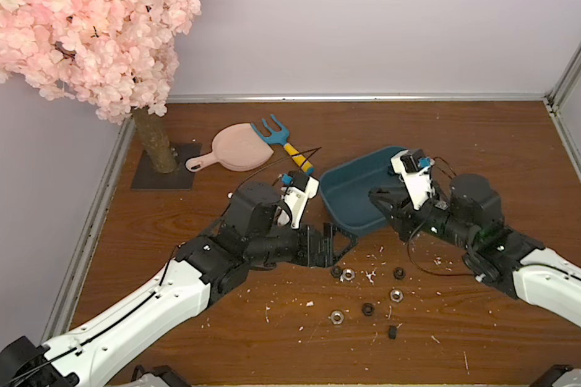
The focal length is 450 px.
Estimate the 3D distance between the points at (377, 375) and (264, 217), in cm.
41.1
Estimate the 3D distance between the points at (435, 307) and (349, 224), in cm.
23.0
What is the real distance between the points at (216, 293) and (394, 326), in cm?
41.3
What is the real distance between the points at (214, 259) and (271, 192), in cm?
12.1
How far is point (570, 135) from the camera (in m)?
1.211
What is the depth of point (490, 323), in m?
0.850
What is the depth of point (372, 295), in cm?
88.6
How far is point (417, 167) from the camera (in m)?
0.695
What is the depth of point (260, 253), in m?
0.657
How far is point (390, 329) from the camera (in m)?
0.844
